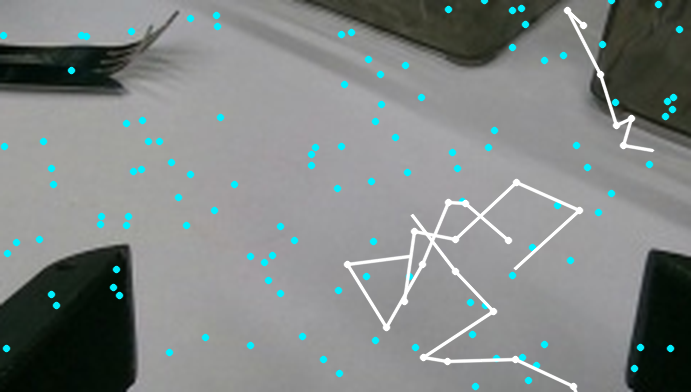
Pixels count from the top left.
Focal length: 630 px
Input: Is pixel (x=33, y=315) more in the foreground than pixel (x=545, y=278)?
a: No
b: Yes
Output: b
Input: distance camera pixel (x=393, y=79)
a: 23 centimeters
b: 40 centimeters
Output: a
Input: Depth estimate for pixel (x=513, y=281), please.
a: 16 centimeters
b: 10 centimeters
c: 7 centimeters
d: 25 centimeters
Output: a
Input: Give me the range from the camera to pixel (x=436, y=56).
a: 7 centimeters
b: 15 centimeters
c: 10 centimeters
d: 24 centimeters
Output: d
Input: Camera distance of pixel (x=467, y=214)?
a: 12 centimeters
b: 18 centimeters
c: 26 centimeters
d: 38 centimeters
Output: b
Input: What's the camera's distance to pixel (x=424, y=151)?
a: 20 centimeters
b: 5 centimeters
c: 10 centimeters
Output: a
